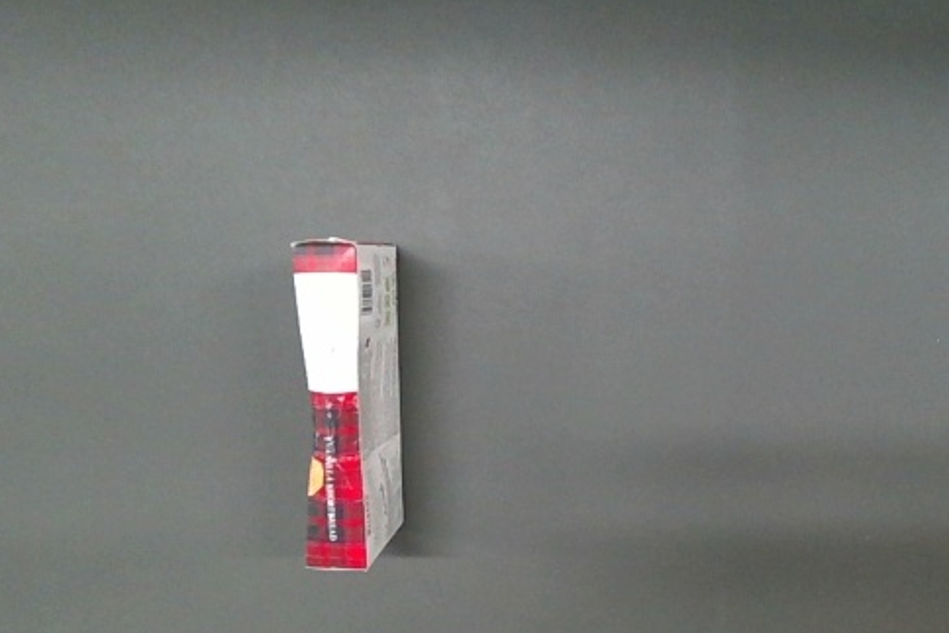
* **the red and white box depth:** 429 millimetres
